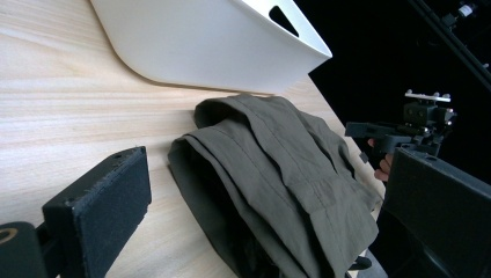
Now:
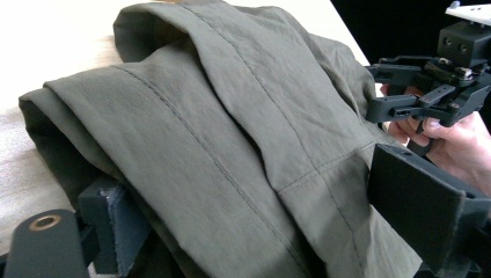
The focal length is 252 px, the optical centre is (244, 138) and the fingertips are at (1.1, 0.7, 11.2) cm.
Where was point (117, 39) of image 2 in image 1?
[192, 113]
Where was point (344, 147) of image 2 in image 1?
[321, 172]
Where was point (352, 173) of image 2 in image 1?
[326, 184]
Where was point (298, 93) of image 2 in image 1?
[296, 144]
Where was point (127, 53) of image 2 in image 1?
[199, 121]
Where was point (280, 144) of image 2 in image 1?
[288, 167]
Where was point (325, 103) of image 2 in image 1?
[308, 151]
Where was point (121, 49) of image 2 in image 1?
[193, 118]
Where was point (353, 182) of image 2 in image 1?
[325, 189]
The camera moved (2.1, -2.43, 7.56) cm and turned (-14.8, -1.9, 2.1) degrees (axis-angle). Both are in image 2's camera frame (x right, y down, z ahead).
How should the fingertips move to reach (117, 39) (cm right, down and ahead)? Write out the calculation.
Match in image 1: (192, 113)
Lens distortion: small
Corrected for the turn = (192, 113) rotated by (14.8, 1.9, -2.1) degrees = (196, 46)
Shift in x = 196 − 117 = 79 px
Pixels from centre = 196 − 244 = -48 px
Depth = (focal length × move right − pixels from centre × move ahead) ÷ shift = (252 × 2.1 − (-48) × 7.56) ÷ 79 = (529.2 − (-362.88)) ÷ 79 = 892.08 ÷ 79 = 11.3 cm
Right of the camera = (x − centre x) × depth ÷ focal length = (117 − 244) × 11.3 ÷ 252 = -5.7 cm
Down from the camera = (y − centre y) × depth ÷ focal length = (39 − 138) × 11.3 ÷ 252 = -4.4 cm
From the fingertips = (right, down, depth) − fingertips = (-5.7, -4.4, 11.3) − (1.1, 0.7, 11.2) = (-6.8, -5.1, 0.1) cm
If I closed now, would that point be between the fingertips? no
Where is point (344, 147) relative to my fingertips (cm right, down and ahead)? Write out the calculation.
Match in image 1: (321, 172)
Lens distortion: small
Corrected for the turn = (321, 172) rotated by (14.8, 1.9, -2.1) degrees = (330, 104)
Shift in y = 104 − 147 = -43 px
Pixels from centre = 104 − 138 = -34 px
Depth = (focal length × move down − pixels from centre × move ahead) ÷ shift = (252 × (-2.43) − (-34) × 7.56) ÷ (-43) = (-612.36 − (-257.04)) ÷ (-43) = -355.32 ÷ (-43) = 8.3 cm
Right of the camera = (x − centre x) × depth ÷ focal length = (344 − 244) × 8.3 ÷ 252 = 3.3 cm
Down from the camera = (y − centre y) × depth ÷ focal length = (147 − 138) × 8.3 ÷ 252 = 0.3 cm
From the fingertips = (right, down, depth) − fingertips = (3.3, 0.3, 8.3) − (1.1, 0.7, 11.2) = (2.2, -0.4, -2.9) cm
If I closed now, would that point be between the fingertips? maybe
